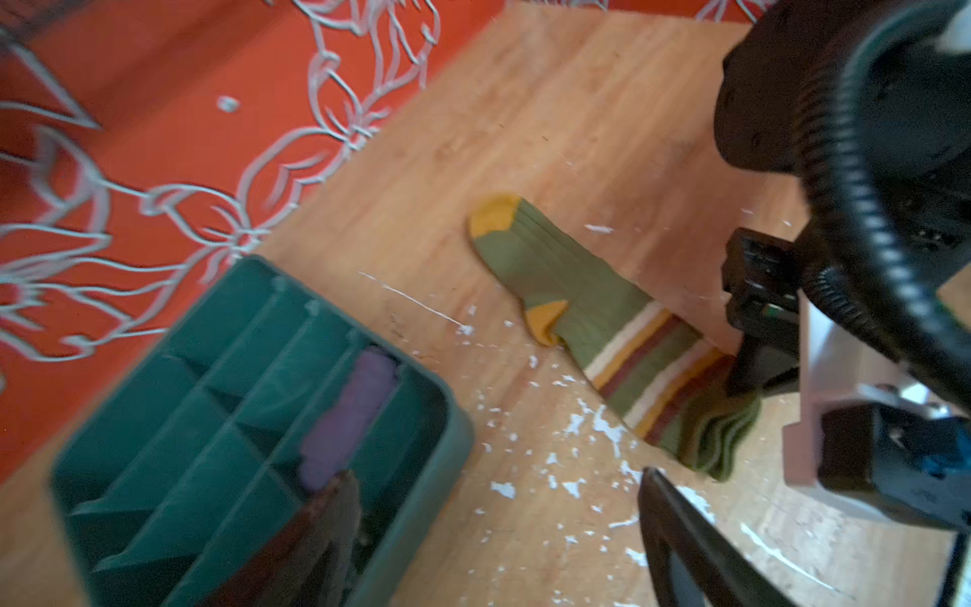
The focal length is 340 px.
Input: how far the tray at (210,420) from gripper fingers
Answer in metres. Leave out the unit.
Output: 0.356
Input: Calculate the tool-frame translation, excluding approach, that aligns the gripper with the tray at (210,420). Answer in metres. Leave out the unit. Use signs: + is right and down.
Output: [-0.265, 0.157]
